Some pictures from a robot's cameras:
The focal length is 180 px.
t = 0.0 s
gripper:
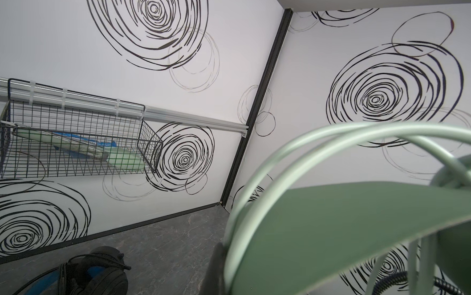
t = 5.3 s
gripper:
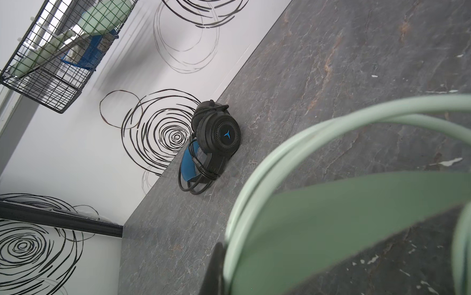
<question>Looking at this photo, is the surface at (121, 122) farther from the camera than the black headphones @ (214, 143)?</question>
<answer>Yes</answer>
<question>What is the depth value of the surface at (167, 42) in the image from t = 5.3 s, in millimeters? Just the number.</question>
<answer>518</answer>
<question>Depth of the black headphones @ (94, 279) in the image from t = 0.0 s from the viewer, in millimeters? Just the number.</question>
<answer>381</answer>
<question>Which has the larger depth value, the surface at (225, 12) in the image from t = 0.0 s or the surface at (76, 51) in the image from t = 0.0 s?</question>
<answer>surface at (225, 12) in the image from t = 0.0 s</answer>
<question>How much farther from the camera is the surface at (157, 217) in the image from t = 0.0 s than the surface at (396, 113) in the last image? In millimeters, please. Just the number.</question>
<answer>688</answer>
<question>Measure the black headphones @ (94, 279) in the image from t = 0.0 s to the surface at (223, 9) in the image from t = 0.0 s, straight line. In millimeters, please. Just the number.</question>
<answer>793</answer>
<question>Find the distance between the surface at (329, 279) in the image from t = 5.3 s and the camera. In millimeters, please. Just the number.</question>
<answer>217</answer>
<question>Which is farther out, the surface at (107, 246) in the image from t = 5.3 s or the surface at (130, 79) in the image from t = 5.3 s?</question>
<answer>surface at (107, 246) in the image from t = 5.3 s</answer>
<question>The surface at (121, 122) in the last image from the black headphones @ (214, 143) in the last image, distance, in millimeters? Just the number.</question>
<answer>387</answer>
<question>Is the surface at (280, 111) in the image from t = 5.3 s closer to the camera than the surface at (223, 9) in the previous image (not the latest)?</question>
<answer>Yes</answer>
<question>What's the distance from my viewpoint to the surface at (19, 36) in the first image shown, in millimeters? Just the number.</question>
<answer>346</answer>
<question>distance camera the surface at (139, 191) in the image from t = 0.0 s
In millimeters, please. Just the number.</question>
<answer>667</answer>
